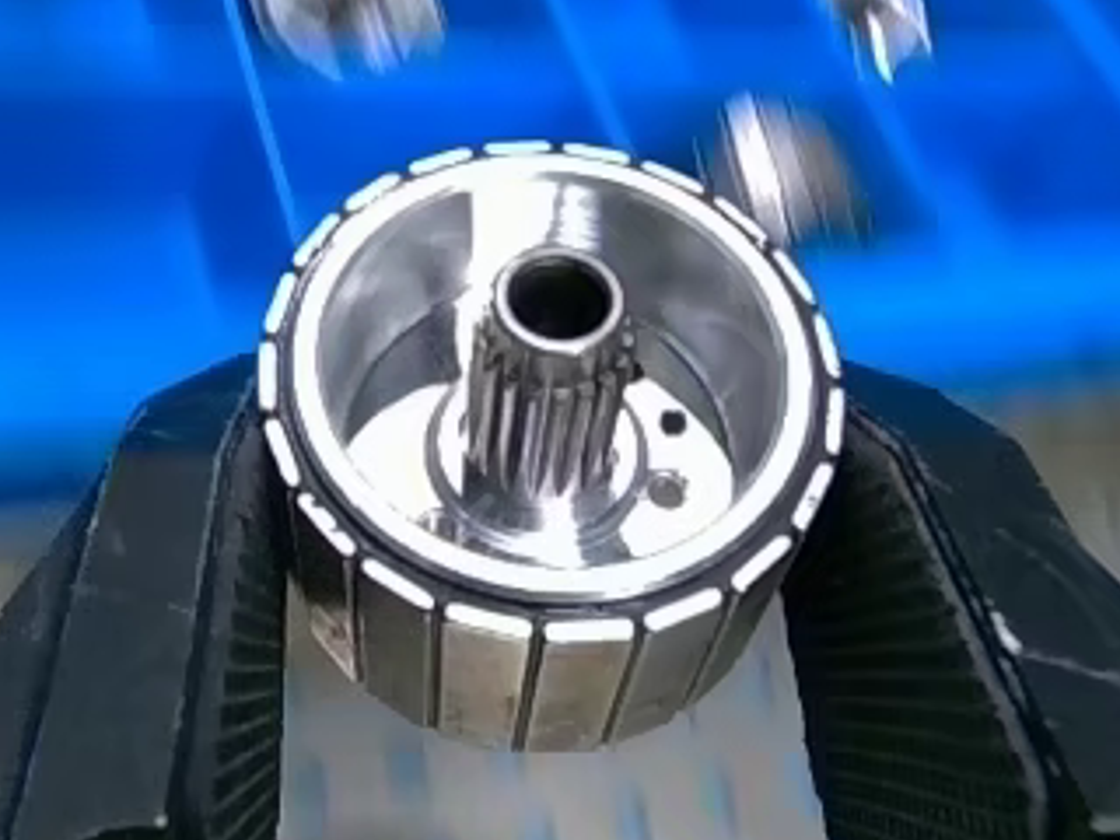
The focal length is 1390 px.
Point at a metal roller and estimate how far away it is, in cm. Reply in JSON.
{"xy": [547, 446], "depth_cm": 8.2}
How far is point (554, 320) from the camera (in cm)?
8.5
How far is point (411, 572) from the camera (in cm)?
7.8
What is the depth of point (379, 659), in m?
0.085
